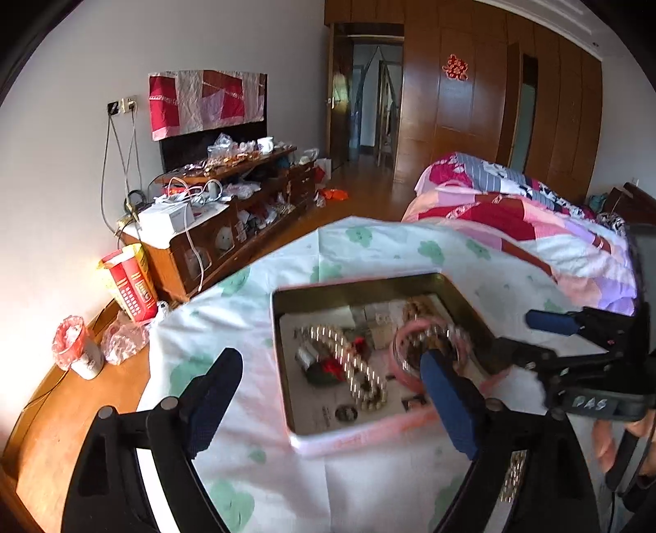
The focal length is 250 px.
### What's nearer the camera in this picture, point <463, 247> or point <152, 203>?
Point <463, 247> is nearer the lens.

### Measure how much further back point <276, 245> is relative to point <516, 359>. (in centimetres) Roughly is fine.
Just about 141 cm.

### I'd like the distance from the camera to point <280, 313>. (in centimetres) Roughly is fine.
Roughly 26 cm from the viewpoint.

